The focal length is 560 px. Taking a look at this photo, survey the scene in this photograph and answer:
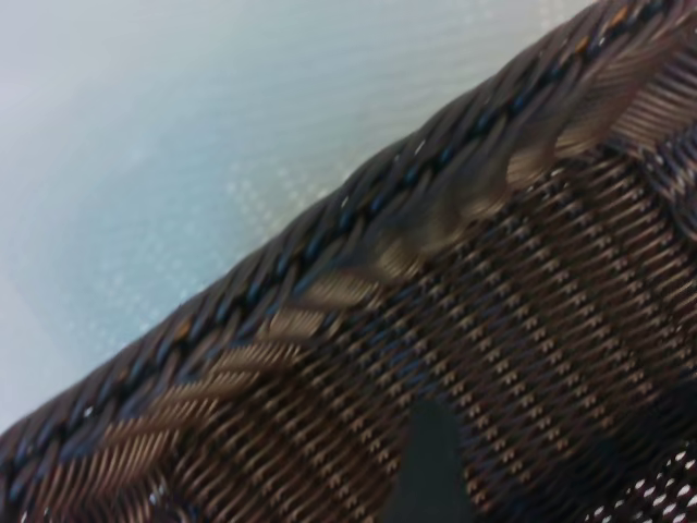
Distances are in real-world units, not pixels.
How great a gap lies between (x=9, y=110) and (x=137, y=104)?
5.7 cm

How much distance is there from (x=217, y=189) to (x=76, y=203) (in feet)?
0.210

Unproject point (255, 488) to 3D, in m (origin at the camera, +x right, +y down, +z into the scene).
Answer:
(-0.047, 0.113, 0.265)

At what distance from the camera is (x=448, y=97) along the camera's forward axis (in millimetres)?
249

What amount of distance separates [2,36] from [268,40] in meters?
0.114

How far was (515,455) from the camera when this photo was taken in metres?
0.263

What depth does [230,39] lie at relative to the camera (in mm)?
244

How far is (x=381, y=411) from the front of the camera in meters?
0.260

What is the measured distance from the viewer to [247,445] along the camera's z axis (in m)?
0.261

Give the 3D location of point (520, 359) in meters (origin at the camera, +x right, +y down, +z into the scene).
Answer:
(0.075, 0.051, 0.256)

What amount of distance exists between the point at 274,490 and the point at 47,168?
0.180 metres

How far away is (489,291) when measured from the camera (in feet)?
0.823

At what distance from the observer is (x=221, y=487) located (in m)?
0.264

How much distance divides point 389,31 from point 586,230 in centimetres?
12.1

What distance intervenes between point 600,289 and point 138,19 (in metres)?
0.233

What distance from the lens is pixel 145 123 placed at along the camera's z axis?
250 mm

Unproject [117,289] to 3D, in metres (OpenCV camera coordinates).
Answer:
(-0.110, 0.020, 0.262)

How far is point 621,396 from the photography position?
25.7 cm
